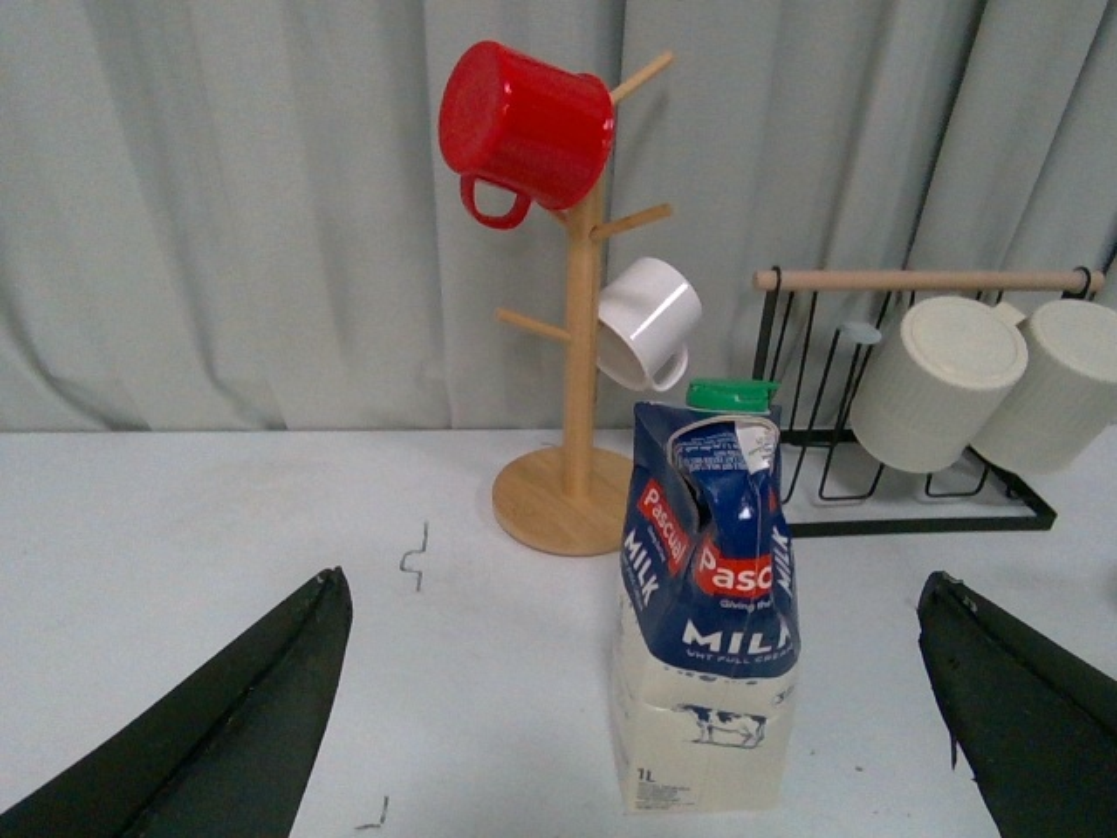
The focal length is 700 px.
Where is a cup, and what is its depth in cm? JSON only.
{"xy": [526, 126], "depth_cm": 33.8}
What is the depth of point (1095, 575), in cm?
47.9
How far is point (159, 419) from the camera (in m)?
0.593
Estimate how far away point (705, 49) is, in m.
0.434
